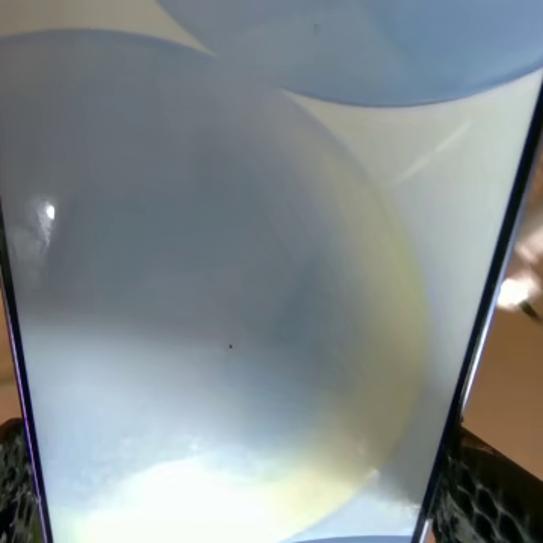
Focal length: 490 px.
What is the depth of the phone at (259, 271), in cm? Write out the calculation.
Actual size ≈ 7.5 cm
Endpoints: (0, 271), (503, 271)
Size in the image = 503 - 0 = 503 px
Depth = focal length * actual size / size in the image = 490 * 7.5 / 503 = 7.3 cm
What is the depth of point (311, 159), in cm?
6.8
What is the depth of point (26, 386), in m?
0.081
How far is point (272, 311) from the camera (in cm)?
7.7
